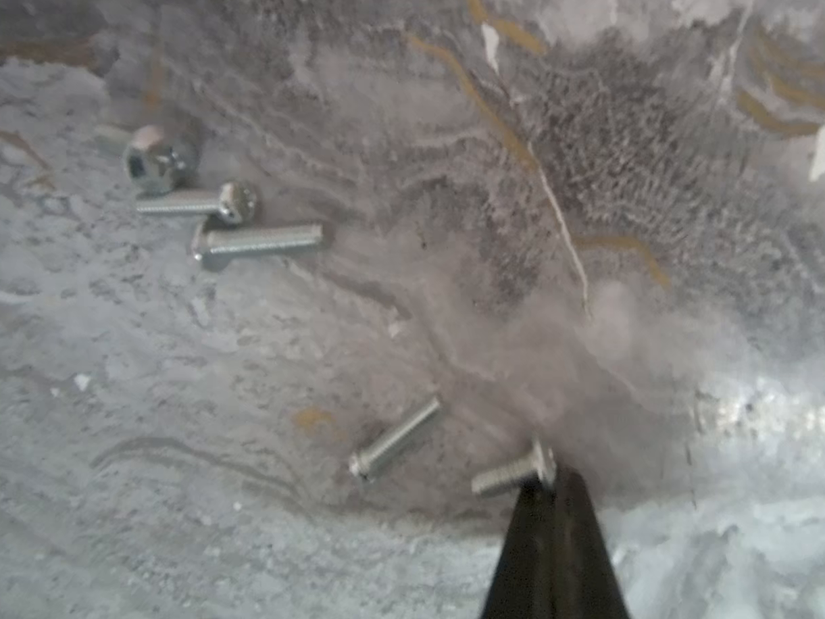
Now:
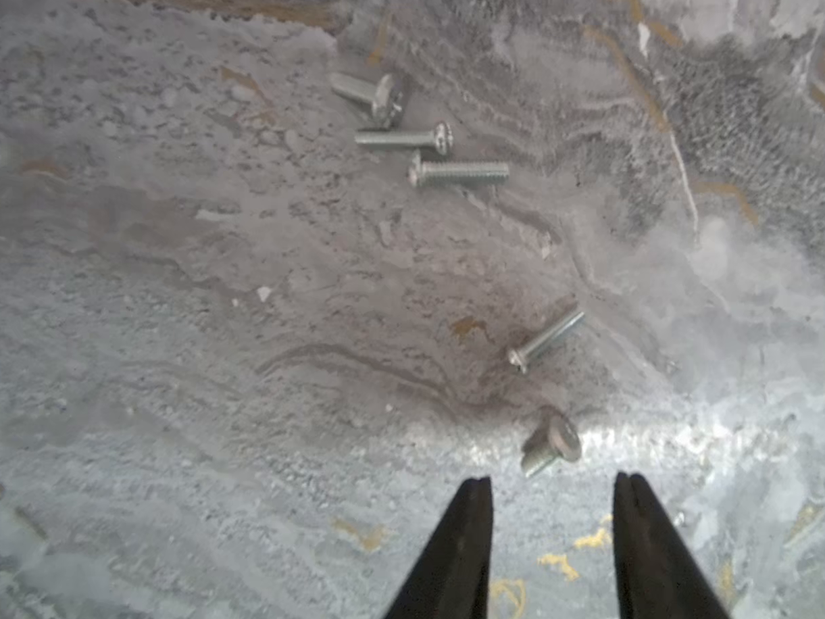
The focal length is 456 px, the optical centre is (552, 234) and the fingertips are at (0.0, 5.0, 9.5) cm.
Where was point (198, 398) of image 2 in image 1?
[38, 492]
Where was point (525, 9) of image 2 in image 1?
[327, 19]
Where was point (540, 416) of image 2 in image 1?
[410, 520]
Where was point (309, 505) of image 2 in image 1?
[170, 603]
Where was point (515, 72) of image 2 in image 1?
[325, 105]
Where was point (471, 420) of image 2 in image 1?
[331, 522]
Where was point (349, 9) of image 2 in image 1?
[113, 40]
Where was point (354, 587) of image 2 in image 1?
out of view
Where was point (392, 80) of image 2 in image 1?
[158, 132]
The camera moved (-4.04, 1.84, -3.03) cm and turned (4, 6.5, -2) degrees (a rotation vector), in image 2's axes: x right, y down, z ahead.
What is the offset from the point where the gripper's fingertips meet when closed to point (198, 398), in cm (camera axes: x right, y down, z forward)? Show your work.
Same point in image 1: (38, 492)
Lens distortion: small
Without the rotation = (38, 492) rotated by (-4, -6.5, 2) degrees = (-140, 559)
Disparity in x = -140 - 198 = -338 px
Pixels from centre = -140 - 552 = -692 px
Depth = (focal length × move right - pixels from centre × move ahead) / disparity = (456 × (-4.04) - (-692) × (-3.03)) / (-338) = (-1842.24 - 2096.76) / (-338) = -3939 / (-338) = 11.7 cm
Right of the camera ≈ -9.1 cm
Down from the camera ≈ 3.9 cm
Offset = (right, down, depth) - fingertips = (-9.1, 3.9, 11.7) - (0.0, 5.0, 9.5) = (-9.1, -1.1, 2.2) cm
Between the fingers? no
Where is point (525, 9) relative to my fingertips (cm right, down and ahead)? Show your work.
Same point in image 1: (327, 19)
Lens distortion: small
Without the rotation = (327, 19) rotated by (-4, -6.5, 2) degrees = (275, 36)
Disparity in x = 275 - 525 = -250 px
Pixels from centre = 275 - 552 = -277 px
Depth = (focal length × move right - pixels from centre × move ahead) / disparity = (456 × (-4.04) - (-277) × (-3.03)) / (-250) = (-1842.24 - 839.31) / (-250) = -2681.55 / (-250) = 10.7 cm
Right of the camera ≈ -0.6 cm
Down from the camera ≈ -5.0 cm
Offset = (right, down, depth) - fingertips = (-0.6, -5.0, 10.7) - (0.0, 5.0, 9.5) = (-0.6, -10.0, 1.2) cm
Between the fingers? no
